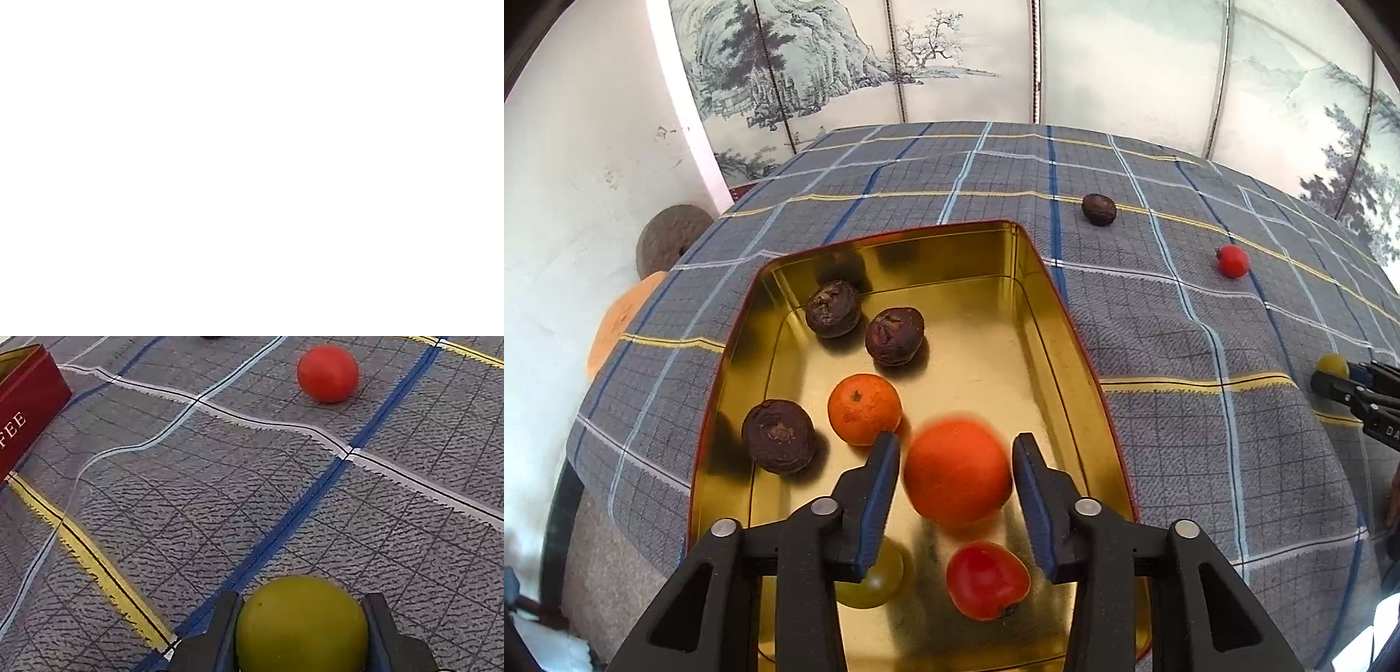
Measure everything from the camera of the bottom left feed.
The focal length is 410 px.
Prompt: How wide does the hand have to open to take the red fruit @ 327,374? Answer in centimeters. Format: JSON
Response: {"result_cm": 3.2}

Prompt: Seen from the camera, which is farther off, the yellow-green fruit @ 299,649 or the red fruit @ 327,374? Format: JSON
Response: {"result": "red fruit"}

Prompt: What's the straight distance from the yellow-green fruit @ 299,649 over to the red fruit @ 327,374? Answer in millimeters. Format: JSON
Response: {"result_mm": 141}

